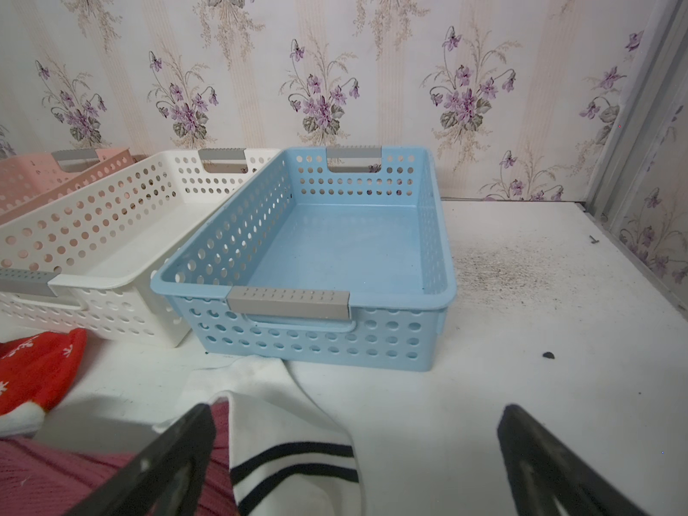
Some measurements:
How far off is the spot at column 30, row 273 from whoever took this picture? It's roughly 222 mm from the lens.
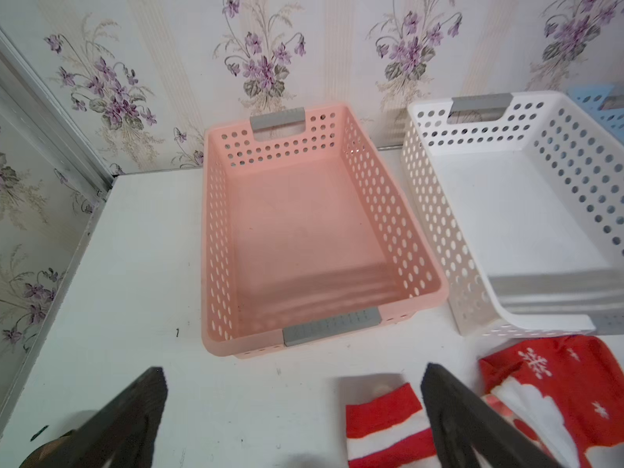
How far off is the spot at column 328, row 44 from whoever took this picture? It's roughly 358 mm from the lens.
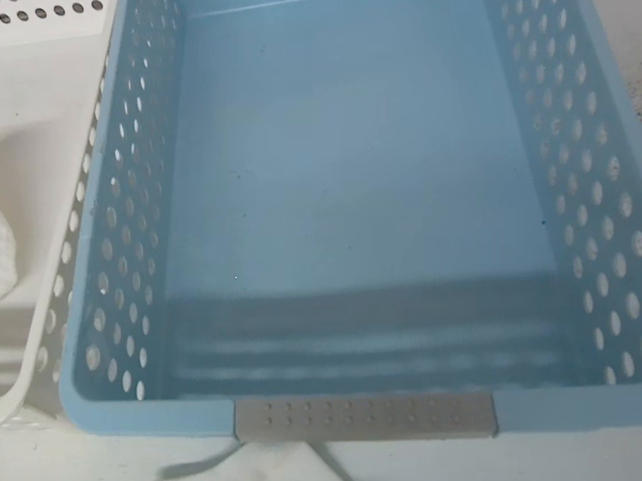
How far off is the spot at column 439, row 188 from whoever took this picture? It's roughly 319 mm from the lens.
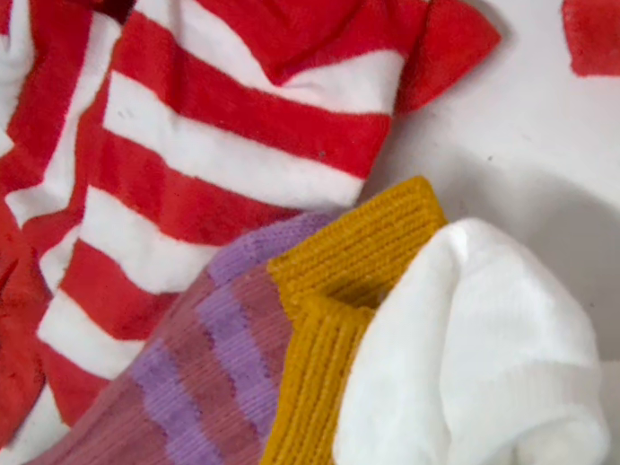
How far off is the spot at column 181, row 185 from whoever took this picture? It's roughly 163 mm from the lens.
